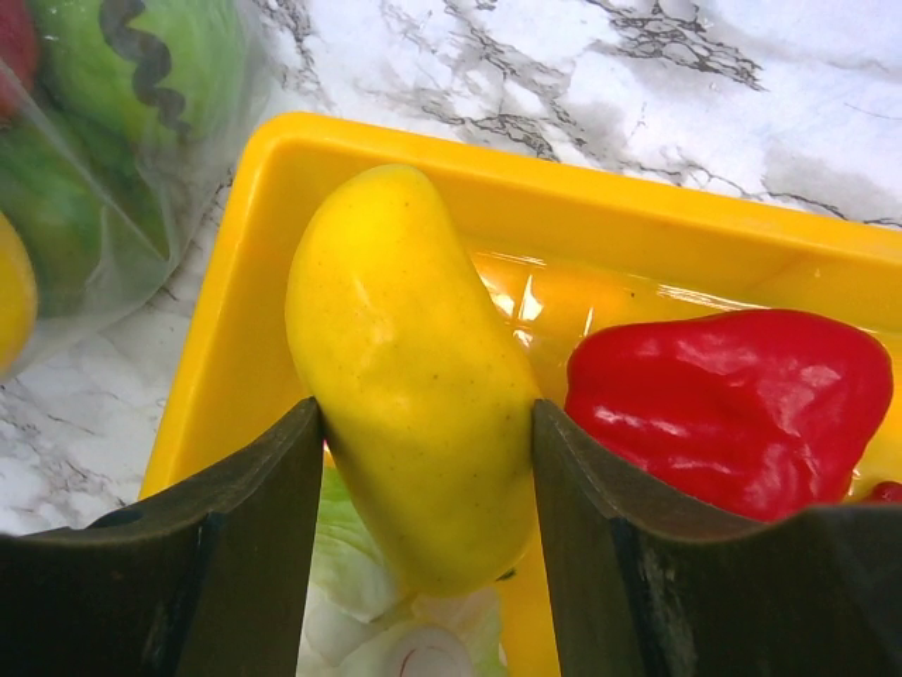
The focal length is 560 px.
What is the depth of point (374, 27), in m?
0.26
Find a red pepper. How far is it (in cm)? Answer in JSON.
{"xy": [726, 402], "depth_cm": 16.0}
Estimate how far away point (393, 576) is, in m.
0.17
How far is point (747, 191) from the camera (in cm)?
22.7
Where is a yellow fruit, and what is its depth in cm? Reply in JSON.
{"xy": [416, 423], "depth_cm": 12.9}
